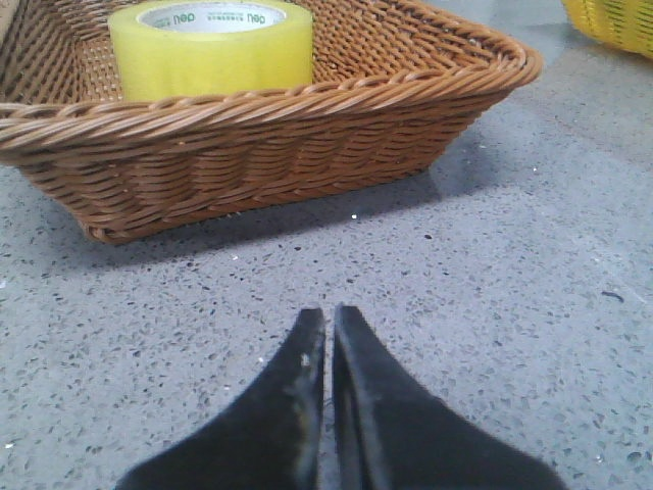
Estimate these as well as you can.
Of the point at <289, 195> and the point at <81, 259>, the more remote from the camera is the point at <289, 195>.
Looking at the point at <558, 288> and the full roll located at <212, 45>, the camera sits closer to the point at <558, 288>.
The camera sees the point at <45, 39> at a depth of 0.314m.
